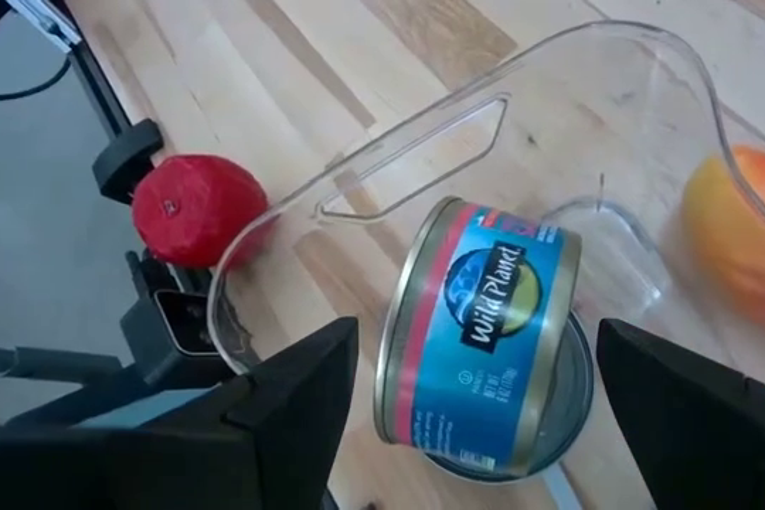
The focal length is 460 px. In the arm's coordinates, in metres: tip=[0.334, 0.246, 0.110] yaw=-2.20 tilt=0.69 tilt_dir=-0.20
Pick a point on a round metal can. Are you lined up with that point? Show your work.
Round metal can: pixel (480, 305)
Where the gripper would land if lowered vertically: (480, 334)
Gap right in the picture: about 0.000 m
Gap up in the picture: about 0.006 m
Picture right, in the arm's axes = (cos(yaw), sin(yaw)) = (cos(-2.20), sin(-2.20)) = (-0.589, -0.808)
Picture up, in the arm's axes = (-sin(yaw), cos(yaw)) = (0.808, -0.589)
Move = gap right * picture right + gap up * picture up = 0.000 * (-0.589, -0.808) + 0.006 * (0.808, -0.589) = (0.005, -0.004) m
New position = tip + move = (0.334, 0.246) + (0.005, -0.004) = (0.339, 0.242) m
Distance to move = sqrt(0.005^2 + (-0.004)^2) = 0.006 m
Lined up (within 0.02 m)? 0.006 < 0.02, so yes
